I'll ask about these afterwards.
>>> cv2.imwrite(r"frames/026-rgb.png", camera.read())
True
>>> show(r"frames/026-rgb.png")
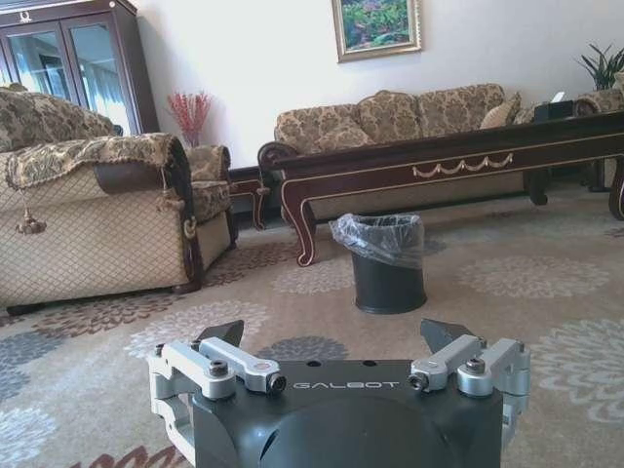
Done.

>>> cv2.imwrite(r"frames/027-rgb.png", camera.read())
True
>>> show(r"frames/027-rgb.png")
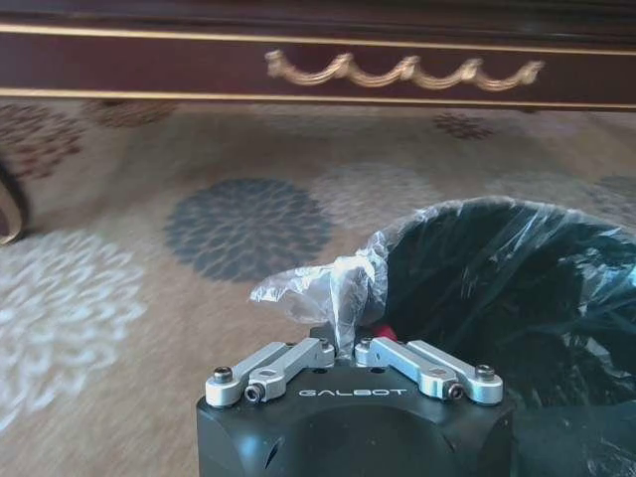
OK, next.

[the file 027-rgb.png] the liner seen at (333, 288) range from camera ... 17 cm
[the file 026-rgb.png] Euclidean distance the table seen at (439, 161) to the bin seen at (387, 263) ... 83 cm
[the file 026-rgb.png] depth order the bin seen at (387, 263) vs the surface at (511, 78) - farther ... the surface at (511, 78)
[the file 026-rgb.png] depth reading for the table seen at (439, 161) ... 174 cm
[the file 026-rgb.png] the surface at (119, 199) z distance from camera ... 153 cm
